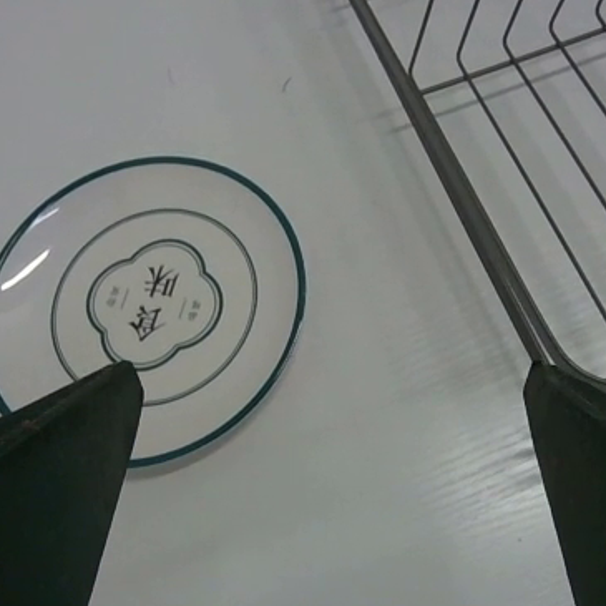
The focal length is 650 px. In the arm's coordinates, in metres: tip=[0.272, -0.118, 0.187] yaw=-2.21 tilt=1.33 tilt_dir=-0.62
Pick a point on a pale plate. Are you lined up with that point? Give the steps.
Pale plate: pixel (143, 304)
Going straight down, the gripper lands at: (373, 506)
Error right in the image ≈ -0.126 m
Error up in the image ≈ 0.109 m
Image right, in the arm's axes = (cos(yaw), sin(yaw)) = (cos(-2.21), sin(-2.21)) = (-0.597, -0.803)
Image up, in the arm's axes = (-sin(yaw), cos(yaw)) = (0.803, -0.597)
Move = error right × image right + error up × image up = -0.126 × (-0.597, -0.803) + 0.109 × (0.803, -0.597) = (0.163, 0.036) m
New position = tip + move = (0.272, -0.118) + (0.163, 0.036) = (0.435, -0.082) m
Distance to move = √(0.163² + 0.036²) = 0.167 m
Lined up (within 0.02 m)? 0.167 ≥ 0.02, so no
